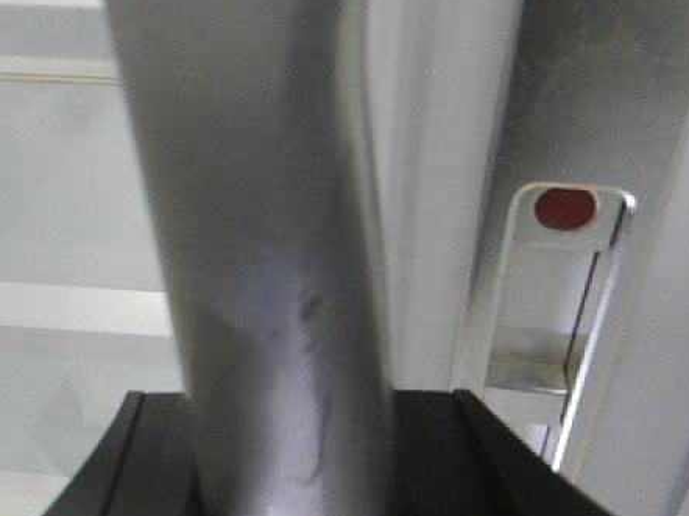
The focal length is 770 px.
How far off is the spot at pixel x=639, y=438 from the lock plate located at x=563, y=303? 4.7 cm
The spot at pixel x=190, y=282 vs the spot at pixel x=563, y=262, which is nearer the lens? the spot at pixel x=190, y=282
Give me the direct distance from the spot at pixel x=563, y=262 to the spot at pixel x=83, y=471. 13.8 cm
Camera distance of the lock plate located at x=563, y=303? 20.0 cm
